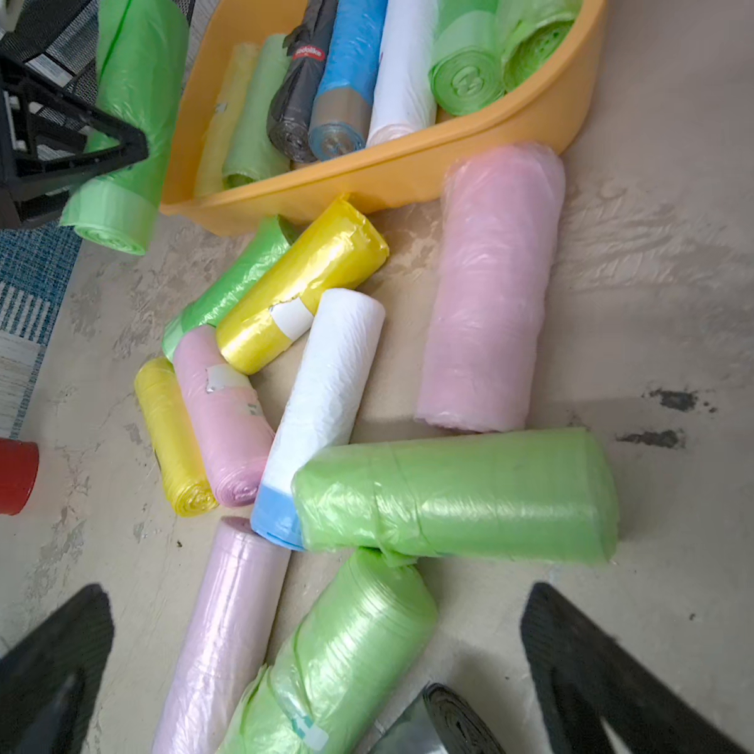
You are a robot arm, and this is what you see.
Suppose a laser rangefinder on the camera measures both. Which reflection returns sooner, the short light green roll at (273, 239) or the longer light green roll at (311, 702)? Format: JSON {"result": "the longer light green roll"}
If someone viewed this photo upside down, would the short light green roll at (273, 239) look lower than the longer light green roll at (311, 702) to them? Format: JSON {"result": "yes"}
